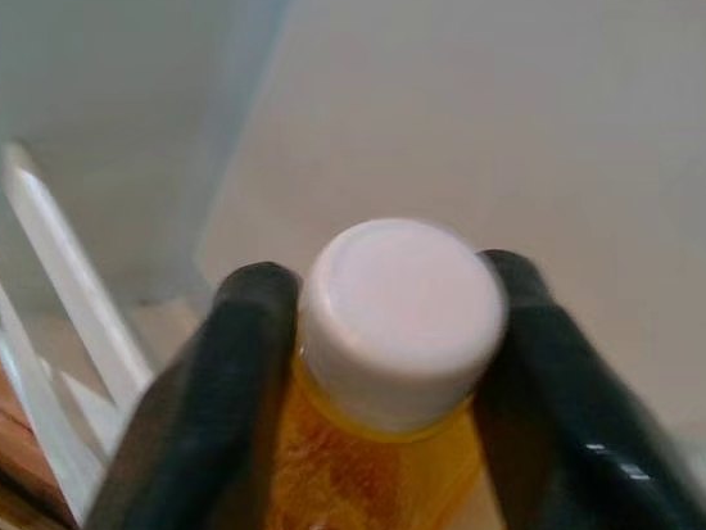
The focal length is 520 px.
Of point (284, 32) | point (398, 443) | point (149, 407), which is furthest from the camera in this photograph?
point (284, 32)

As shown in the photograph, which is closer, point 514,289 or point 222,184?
point 514,289

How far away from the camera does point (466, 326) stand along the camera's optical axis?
0.230 feet

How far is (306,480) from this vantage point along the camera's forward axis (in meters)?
0.090

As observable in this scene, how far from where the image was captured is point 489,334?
70 mm

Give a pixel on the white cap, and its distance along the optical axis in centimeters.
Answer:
(401, 316), 6.9 centimeters

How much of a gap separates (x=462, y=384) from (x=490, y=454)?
0.012m

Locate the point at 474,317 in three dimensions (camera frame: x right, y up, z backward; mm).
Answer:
(16, -7, -71)

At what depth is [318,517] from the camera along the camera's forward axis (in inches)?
3.80

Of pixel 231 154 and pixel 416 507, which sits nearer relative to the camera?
pixel 416 507

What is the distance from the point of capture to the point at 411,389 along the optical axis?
0.068 m

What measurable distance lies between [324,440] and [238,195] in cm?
15.5

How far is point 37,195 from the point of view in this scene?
0.164 metres

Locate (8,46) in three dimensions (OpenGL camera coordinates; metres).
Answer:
(-0.101, 0.064, -0.148)

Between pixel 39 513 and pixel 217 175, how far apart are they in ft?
1.109

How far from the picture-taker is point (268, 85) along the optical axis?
7.61 inches

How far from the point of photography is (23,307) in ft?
0.643

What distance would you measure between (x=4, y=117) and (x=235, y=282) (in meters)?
0.135
